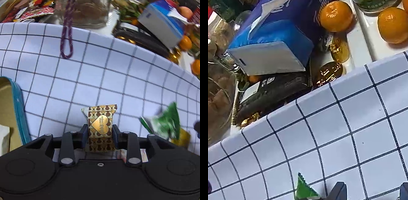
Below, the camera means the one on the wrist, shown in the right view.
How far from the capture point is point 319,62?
0.329m

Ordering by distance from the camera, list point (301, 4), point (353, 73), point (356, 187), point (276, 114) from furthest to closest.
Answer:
point (301, 4)
point (276, 114)
point (353, 73)
point (356, 187)

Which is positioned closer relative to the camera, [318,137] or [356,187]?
[356,187]

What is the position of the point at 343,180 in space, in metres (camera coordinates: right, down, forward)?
(0.032, 0.077, 0.231)

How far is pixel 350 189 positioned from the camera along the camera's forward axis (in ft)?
0.725

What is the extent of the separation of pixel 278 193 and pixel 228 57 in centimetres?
27.2

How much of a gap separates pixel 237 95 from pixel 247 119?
2.31 inches

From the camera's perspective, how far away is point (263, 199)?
11.17 inches

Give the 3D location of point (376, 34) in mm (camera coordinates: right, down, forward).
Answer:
(83, -85, 301)

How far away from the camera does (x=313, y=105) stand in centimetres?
26.5

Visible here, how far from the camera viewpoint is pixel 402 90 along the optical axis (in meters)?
0.234

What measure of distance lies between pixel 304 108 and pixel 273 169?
8.4 centimetres

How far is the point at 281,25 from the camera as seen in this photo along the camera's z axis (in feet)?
0.946

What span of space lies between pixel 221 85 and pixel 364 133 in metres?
0.271

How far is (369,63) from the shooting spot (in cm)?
24.6

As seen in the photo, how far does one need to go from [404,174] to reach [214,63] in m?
0.357

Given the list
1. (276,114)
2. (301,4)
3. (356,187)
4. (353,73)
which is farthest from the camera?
(301,4)

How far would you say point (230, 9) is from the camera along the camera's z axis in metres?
0.437

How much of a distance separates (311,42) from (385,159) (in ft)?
0.566

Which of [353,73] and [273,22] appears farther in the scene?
[273,22]

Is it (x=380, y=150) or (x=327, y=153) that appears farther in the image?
(x=327, y=153)

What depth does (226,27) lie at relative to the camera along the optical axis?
19.60 inches

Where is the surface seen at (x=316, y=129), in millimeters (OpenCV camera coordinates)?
(9, 31, 268)
